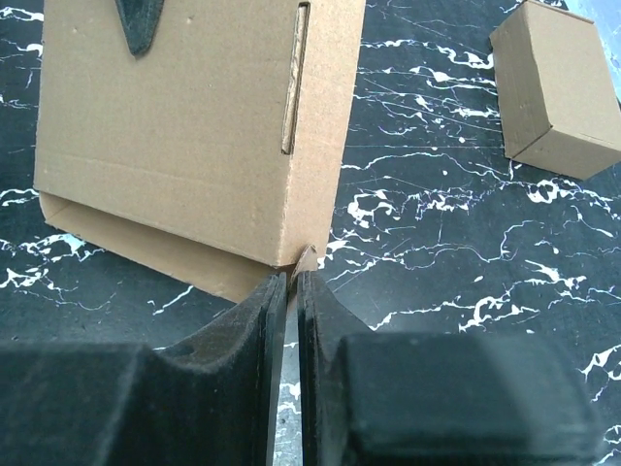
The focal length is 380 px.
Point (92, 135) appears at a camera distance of 20.2 cm.
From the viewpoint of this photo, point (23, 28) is 30.5 cm away.
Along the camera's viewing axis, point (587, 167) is 37.7 cm out.
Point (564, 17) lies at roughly 41.3 cm from the camera.
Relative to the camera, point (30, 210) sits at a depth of 25.4 cm.
